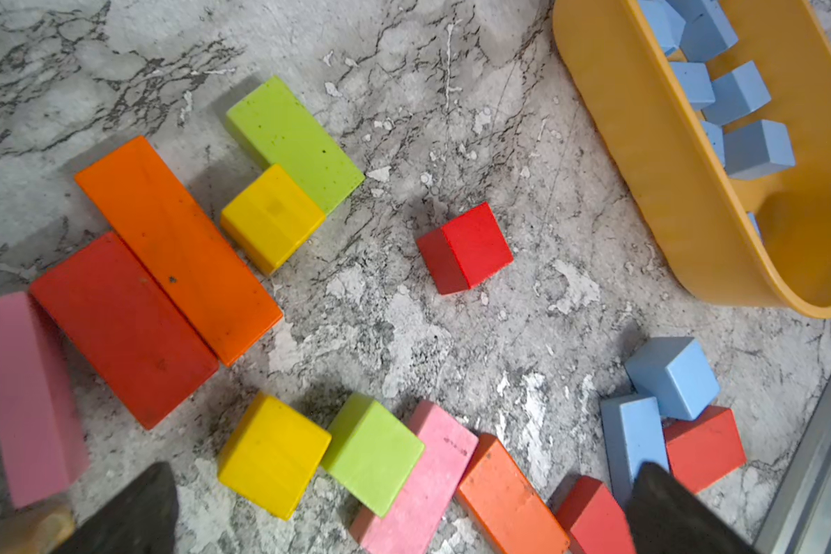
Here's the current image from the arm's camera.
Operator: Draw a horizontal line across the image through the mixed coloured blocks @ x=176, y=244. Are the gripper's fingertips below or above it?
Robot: In the image, the gripper's fingertips are below the mixed coloured blocks @ x=176, y=244.
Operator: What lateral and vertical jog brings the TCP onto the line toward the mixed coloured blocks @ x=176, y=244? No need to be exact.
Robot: About 0.08 metres left and 0.00 metres up.
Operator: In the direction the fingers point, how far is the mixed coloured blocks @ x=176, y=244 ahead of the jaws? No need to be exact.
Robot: The mixed coloured blocks @ x=176, y=244: 0.09 metres.
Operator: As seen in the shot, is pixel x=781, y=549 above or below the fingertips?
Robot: Pixel x=781, y=549 appears below the fingertips in the shot.
